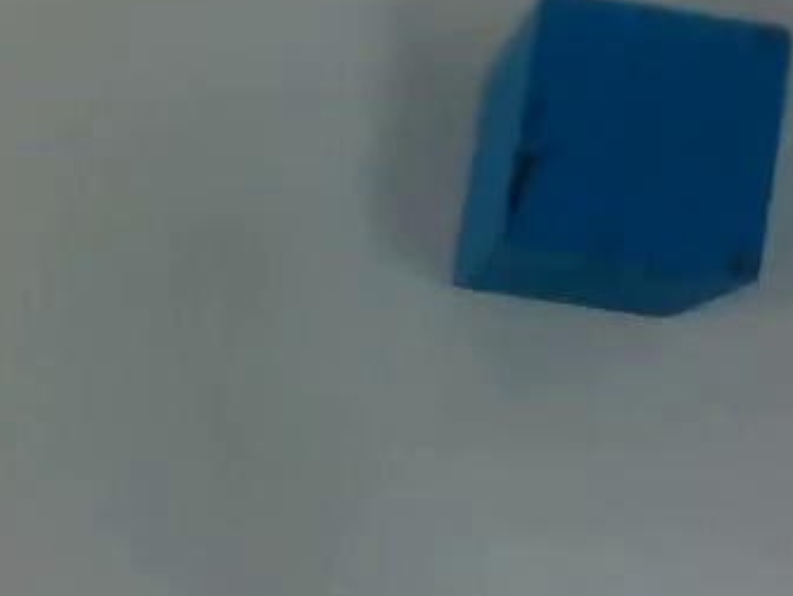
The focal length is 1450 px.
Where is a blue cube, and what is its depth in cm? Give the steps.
Position in the image: (632, 117)
Edges: (601, 307), (649, 6)
Apparent size = sqrt((649 - 601)**2 + (307 - 6)**2) = 305 px
Actual size ~ 6.2 cm
Distance = focal length * actual size / apparent size = 1450 * 6.2 / 305 = 29.5 cm
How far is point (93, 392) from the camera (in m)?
0.307
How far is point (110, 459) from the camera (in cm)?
30.5
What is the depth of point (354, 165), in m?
0.319
